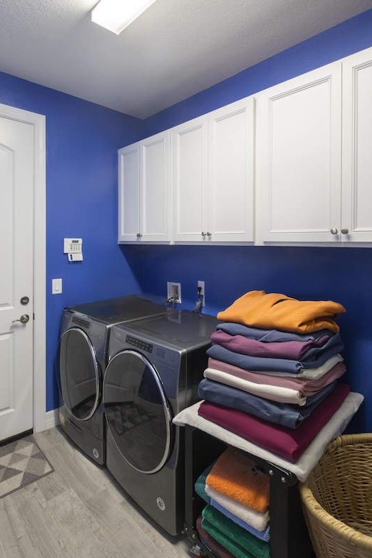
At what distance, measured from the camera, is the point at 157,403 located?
1.42m

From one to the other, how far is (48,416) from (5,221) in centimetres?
144

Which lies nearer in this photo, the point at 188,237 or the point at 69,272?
the point at 188,237

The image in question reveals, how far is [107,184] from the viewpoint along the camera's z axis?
2492 millimetres

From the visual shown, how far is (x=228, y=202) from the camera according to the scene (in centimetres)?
166

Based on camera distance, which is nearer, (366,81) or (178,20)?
(366,81)

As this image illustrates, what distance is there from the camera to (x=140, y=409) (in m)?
1.52

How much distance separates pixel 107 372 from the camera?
172 cm

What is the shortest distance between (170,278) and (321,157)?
1494 mm

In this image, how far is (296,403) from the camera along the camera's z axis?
3.48ft

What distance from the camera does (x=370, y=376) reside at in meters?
1.49

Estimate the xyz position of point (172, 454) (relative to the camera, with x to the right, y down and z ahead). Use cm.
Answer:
(-6, 77, 140)

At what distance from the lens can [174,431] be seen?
1376mm

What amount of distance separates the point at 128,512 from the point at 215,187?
1.77 metres

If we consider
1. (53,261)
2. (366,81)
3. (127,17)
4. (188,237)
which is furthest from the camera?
(53,261)

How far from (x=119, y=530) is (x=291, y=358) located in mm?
1217

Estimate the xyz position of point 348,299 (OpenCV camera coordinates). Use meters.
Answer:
(0.80, 0.10, 1.54)

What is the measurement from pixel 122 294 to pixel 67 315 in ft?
2.01

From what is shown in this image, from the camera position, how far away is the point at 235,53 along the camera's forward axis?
1.74 metres

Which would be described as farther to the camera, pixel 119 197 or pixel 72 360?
pixel 119 197

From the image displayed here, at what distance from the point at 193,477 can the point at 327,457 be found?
0.55m

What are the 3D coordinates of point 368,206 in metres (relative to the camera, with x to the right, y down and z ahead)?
(0.71, -0.28, 1.20)

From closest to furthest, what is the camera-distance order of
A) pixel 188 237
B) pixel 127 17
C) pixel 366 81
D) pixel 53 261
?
pixel 366 81
pixel 127 17
pixel 188 237
pixel 53 261
